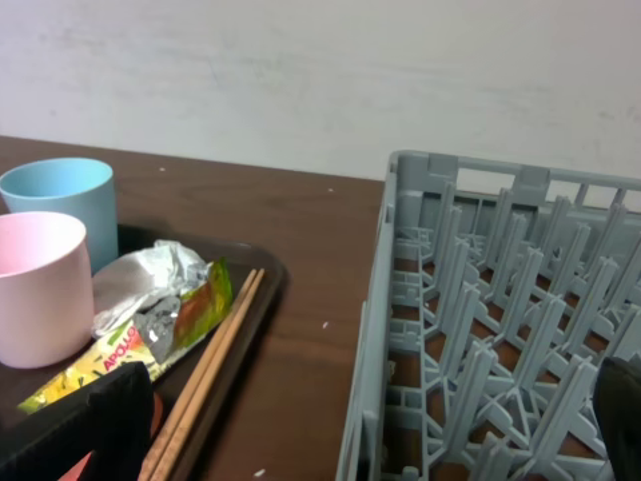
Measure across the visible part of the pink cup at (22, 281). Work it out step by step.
True size ≈ 9.9 cm
Edges: (22, 213), (22, 366)
Apparent size = 366 - 213 = 153 px
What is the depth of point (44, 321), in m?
0.255
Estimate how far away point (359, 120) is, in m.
0.576
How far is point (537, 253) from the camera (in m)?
0.311
